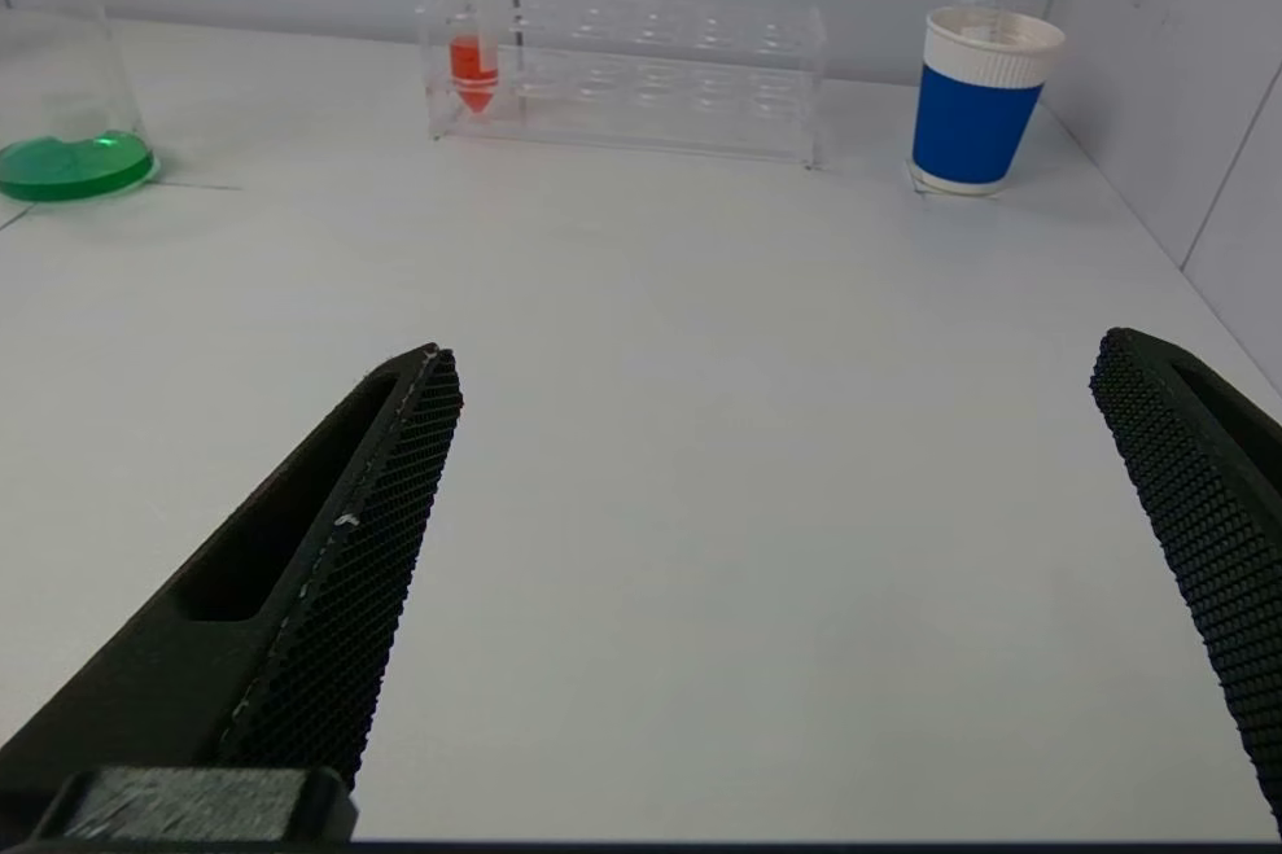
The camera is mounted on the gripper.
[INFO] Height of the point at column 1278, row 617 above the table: 14.9 cm
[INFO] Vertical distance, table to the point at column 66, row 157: 2.2 cm
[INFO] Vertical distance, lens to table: 21.4 cm
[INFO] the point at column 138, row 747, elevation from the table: 14.9 cm
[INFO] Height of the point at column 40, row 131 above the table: 3.6 cm
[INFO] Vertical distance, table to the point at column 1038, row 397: 0.0 cm
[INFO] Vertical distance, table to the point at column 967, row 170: 1.7 cm
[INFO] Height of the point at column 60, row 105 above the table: 4.6 cm
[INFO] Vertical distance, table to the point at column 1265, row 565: 15.1 cm
